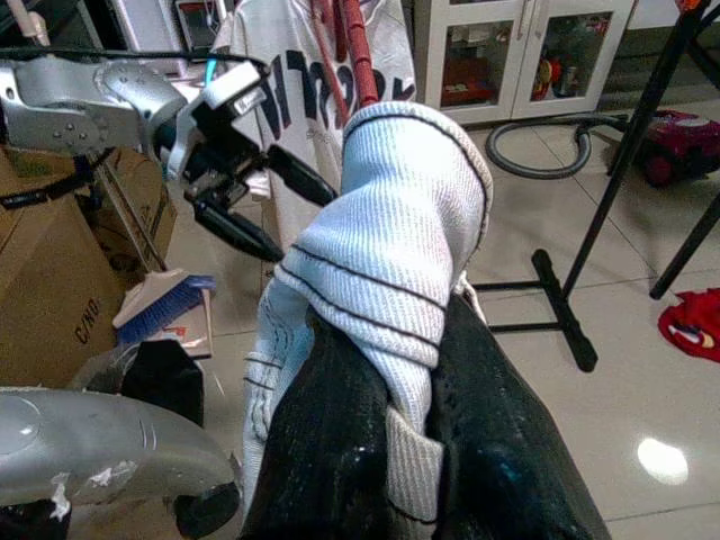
pixel (86, 165) camera depth (inches) = 15.3
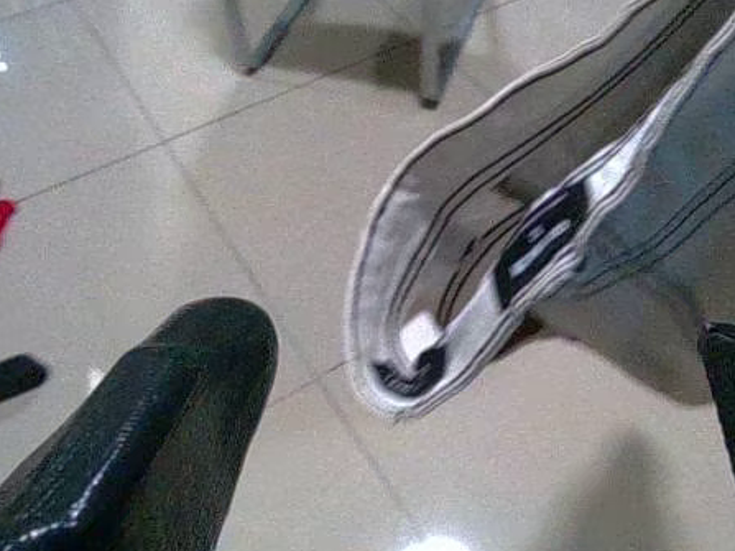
pixel (155, 349) camera depth (inches) = 3.1
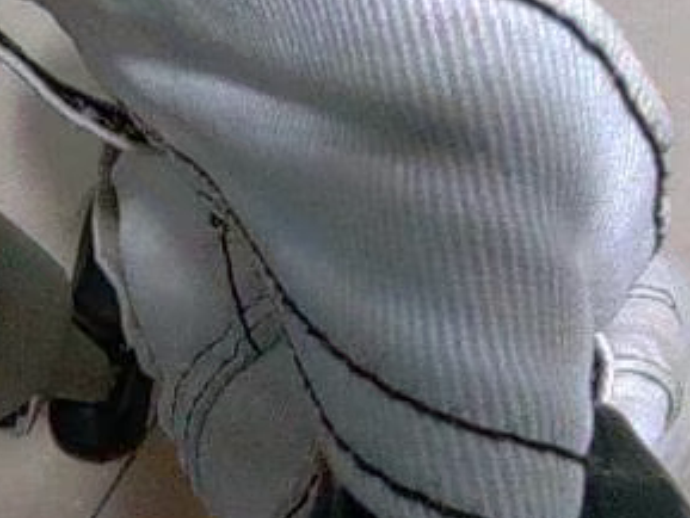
pixel (330, 287) camera depth (inches) = 2.5
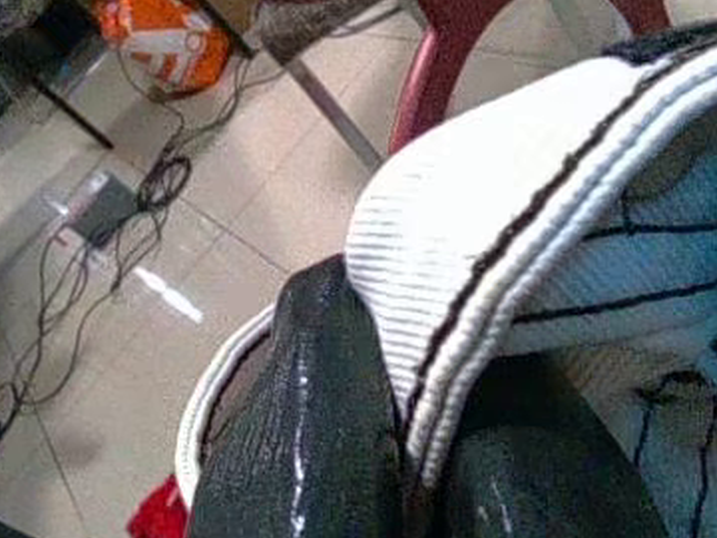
pixel (584, 72) camera depth (inches) = 2.7
